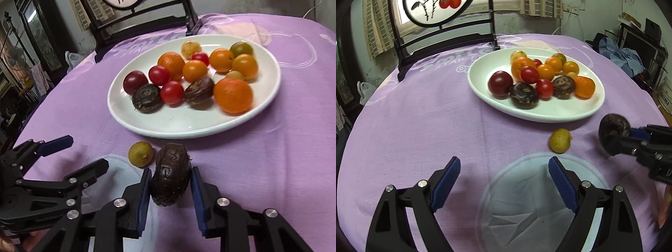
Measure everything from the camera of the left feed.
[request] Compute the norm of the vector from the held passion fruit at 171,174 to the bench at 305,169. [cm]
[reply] 12.4 centimetres or so.
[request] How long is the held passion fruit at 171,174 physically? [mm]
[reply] around 46 millimetres
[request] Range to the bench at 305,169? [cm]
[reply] Approximately 10.8 centimetres.
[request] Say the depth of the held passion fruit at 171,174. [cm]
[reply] 9.9 centimetres from the camera.
